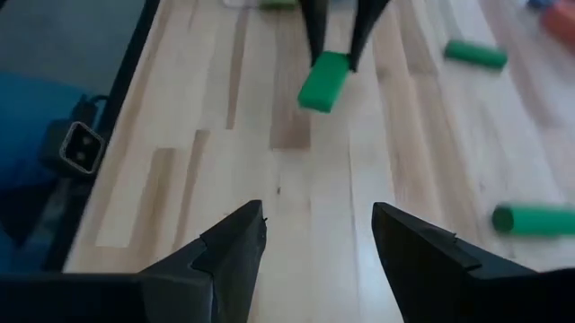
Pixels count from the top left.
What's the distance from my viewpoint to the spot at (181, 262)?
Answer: approximately 0.063 m
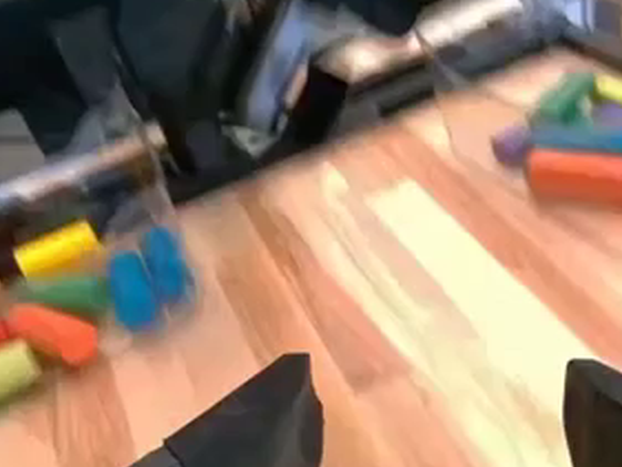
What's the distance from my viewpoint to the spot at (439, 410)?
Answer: approximately 0.398 m
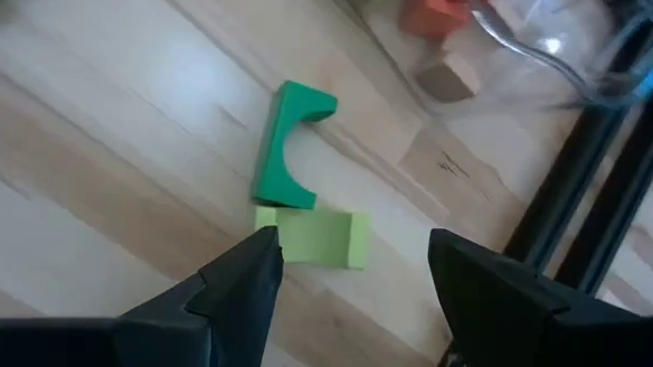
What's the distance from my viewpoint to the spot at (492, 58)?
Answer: approximately 0.245 m
